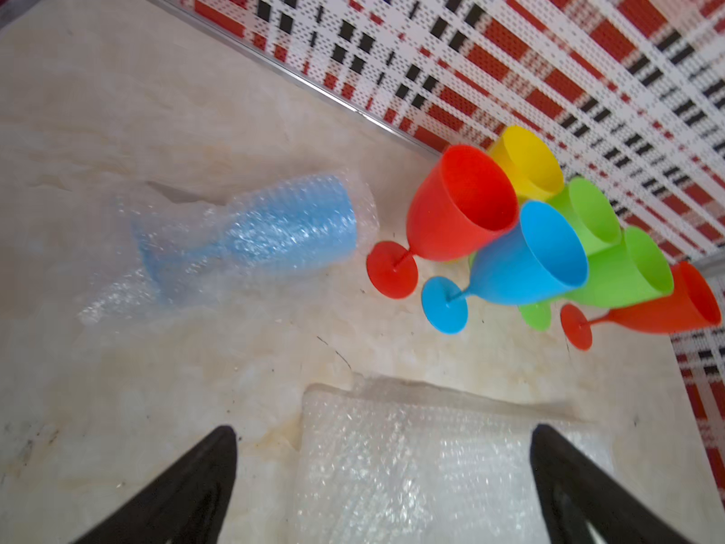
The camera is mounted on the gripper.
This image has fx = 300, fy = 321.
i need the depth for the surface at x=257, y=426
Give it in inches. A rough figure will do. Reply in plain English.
The surface at x=257, y=426 sits 11 in from the camera.
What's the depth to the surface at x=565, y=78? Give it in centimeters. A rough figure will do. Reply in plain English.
In camera coordinates, the surface at x=565, y=78 has a depth of 42 cm.
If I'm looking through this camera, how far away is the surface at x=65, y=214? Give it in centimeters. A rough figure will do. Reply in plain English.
The surface at x=65, y=214 has a depth from the camera of 27 cm.
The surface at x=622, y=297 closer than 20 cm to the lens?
No
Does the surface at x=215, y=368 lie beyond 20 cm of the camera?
Yes
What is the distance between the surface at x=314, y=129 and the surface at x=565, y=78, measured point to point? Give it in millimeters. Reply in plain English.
Measured point to point, the surface at x=314, y=129 and the surface at x=565, y=78 are 370 mm apart.
